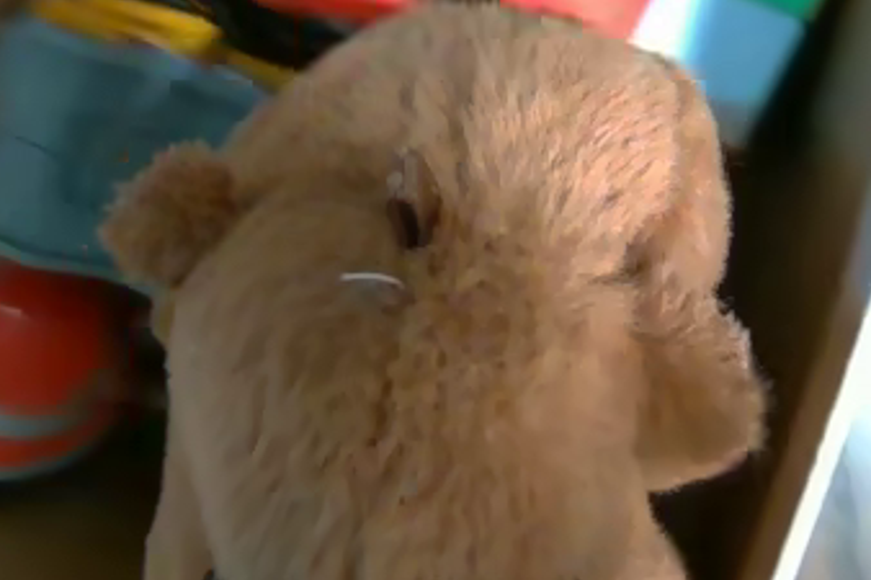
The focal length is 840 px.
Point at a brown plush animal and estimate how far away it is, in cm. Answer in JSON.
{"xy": [431, 256], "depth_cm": 7.2}
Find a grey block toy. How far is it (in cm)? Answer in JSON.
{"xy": [86, 101], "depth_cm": 15.3}
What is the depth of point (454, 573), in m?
0.06
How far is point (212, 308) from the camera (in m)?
0.08
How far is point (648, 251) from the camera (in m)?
0.08
